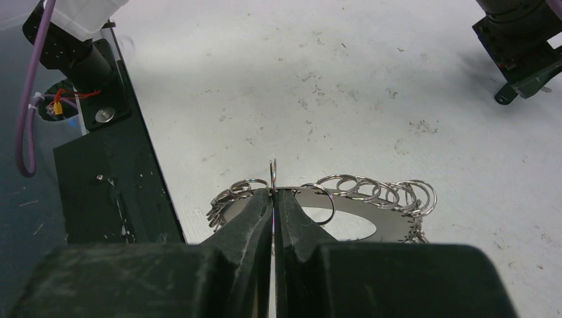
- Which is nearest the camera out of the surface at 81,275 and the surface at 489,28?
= surface at 81,275
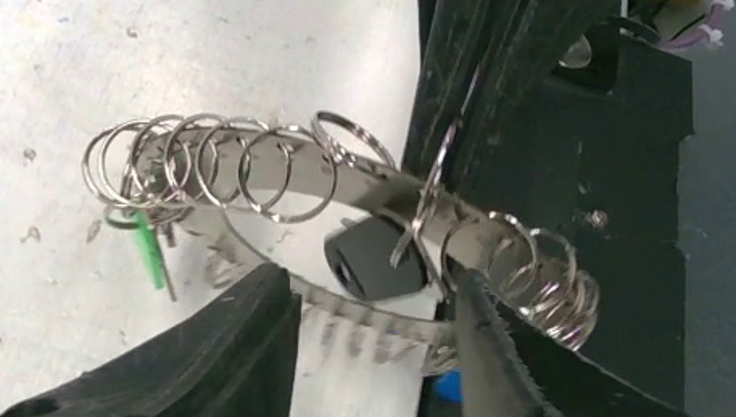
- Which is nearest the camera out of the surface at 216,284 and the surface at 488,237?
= surface at 488,237
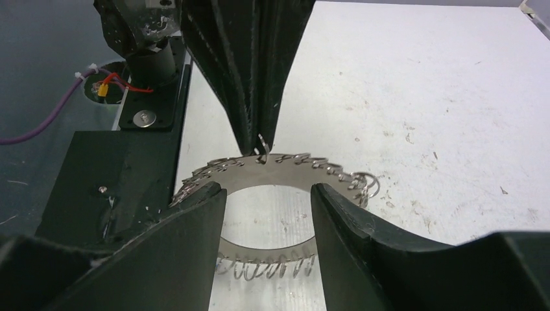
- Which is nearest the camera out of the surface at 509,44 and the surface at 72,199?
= surface at 72,199
